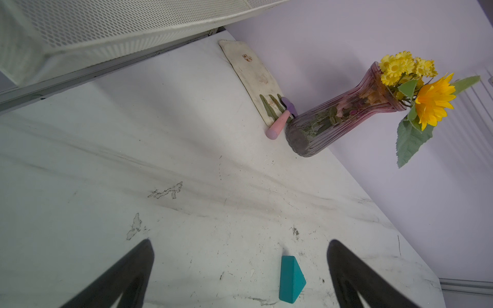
Operator: What lateral and vertical jog brings the TCP onto the line toward the teal triangle near x=293, y=282 in centimeters? Round it. Count right and down as positive.
Robot: (8, 20)
Operator: Tell me the distance from the viewpoint to the teal triangle near x=293, y=282. Answer in centimeters. Round it.
Robot: 26
